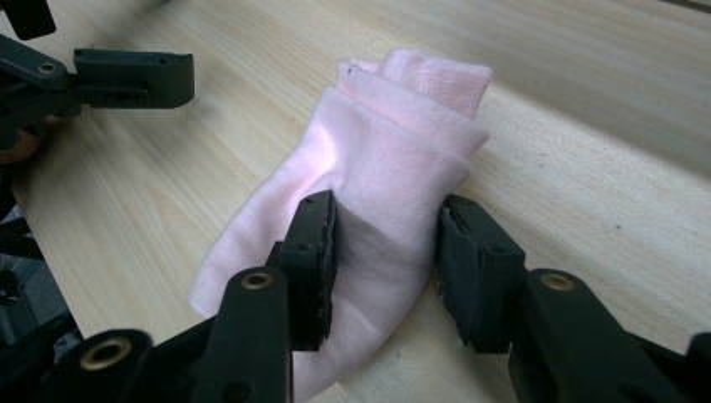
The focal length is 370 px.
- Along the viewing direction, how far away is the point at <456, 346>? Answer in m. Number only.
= 0.106
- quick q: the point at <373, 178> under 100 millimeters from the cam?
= Yes
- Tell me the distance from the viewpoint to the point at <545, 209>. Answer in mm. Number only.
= 106
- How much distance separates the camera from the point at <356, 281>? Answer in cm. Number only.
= 9.1
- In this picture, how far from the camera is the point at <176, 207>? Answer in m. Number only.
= 0.159
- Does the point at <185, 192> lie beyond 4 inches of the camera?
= Yes
